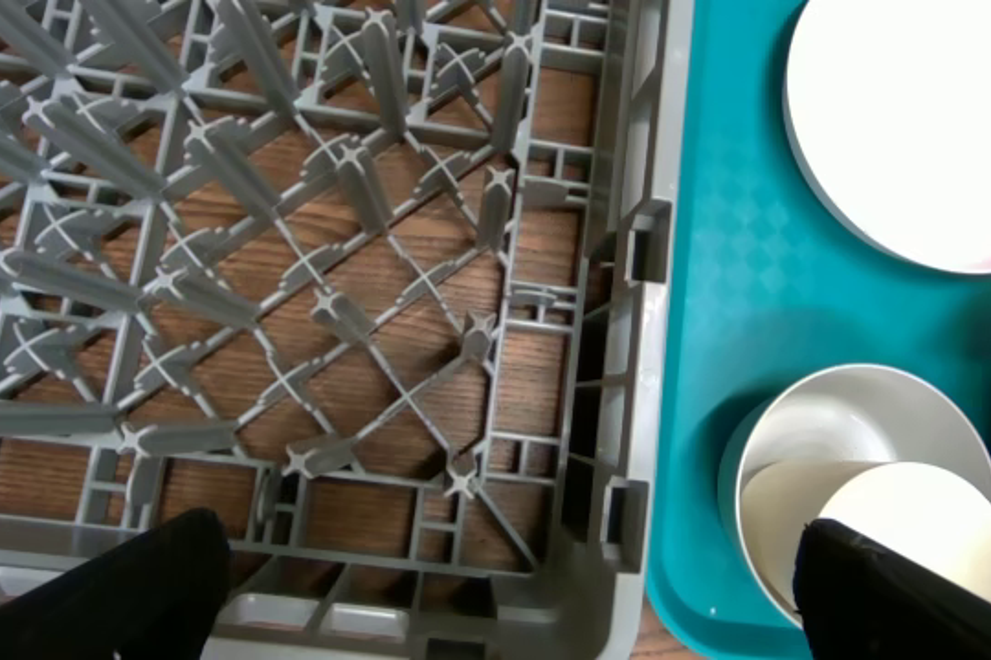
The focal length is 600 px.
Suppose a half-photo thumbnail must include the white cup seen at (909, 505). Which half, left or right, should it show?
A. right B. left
A
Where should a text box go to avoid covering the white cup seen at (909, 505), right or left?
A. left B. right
A
